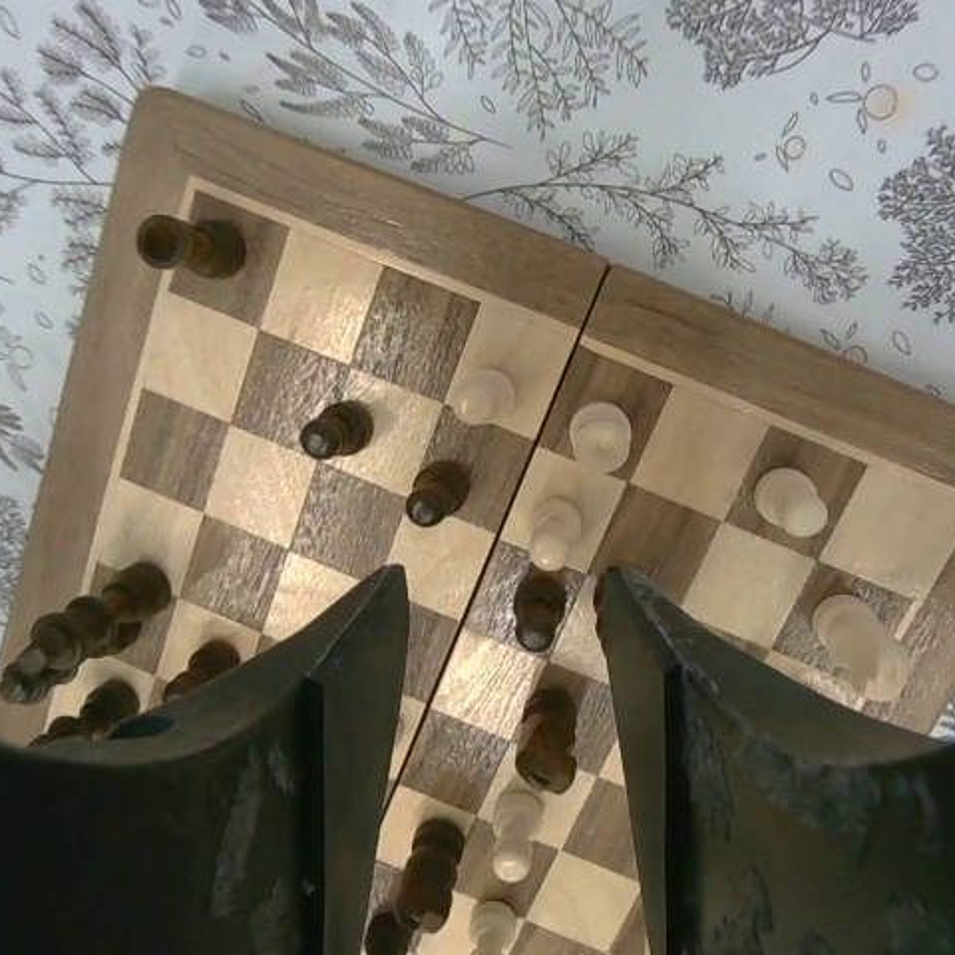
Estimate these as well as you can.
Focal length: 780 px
[request] How far is the fingertip position from the board at 379,289? Tell me briefly.
[reply] 11.1 cm away.
